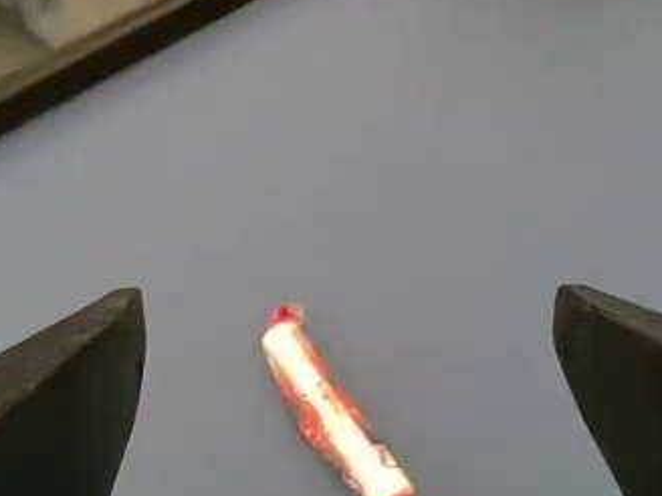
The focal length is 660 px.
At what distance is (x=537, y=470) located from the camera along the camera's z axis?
18.1cm

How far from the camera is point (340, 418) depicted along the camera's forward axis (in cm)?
18.3

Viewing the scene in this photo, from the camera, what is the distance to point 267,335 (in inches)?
8.02

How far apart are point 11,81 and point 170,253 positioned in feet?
0.439

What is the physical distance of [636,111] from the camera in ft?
0.905

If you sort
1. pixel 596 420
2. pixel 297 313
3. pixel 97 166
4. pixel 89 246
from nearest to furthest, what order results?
pixel 596 420 → pixel 297 313 → pixel 89 246 → pixel 97 166

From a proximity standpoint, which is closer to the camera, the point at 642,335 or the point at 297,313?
the point at 642,335

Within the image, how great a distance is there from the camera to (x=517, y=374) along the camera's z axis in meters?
0.201

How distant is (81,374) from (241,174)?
189mm

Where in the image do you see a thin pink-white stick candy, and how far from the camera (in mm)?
[336,440], 181 mm

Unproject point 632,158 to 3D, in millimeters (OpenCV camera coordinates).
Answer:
(116, -35, 258)

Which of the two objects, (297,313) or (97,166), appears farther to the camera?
(97,166)

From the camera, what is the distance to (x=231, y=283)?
0.229 meters

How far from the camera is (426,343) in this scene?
209 mm

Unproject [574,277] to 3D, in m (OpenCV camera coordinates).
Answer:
(0.080, 0.009, 0.223)

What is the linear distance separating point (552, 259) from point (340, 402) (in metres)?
0.092

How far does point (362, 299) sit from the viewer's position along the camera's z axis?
0.221 meters

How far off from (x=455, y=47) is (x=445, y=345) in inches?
6.62
